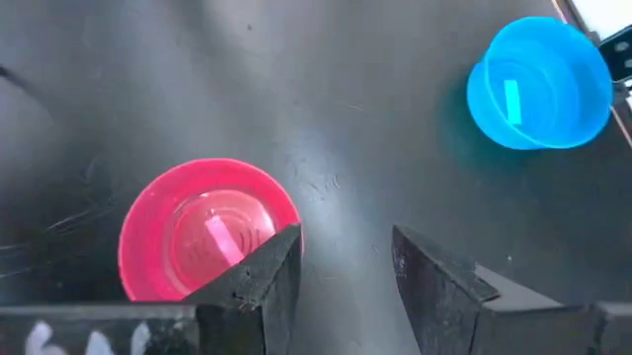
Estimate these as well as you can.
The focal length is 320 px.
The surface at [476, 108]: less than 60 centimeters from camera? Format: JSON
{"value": true}
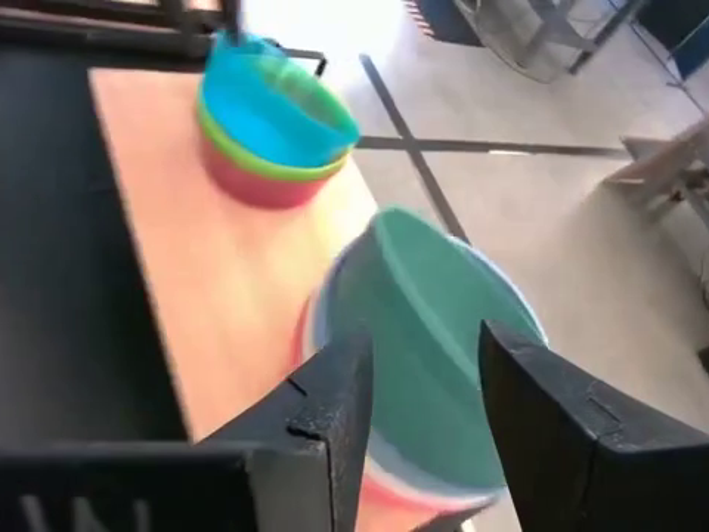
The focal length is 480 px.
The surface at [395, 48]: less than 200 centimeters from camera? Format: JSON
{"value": false}
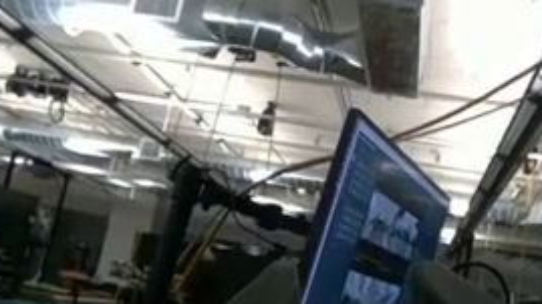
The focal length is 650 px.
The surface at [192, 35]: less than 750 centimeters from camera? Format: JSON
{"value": true}
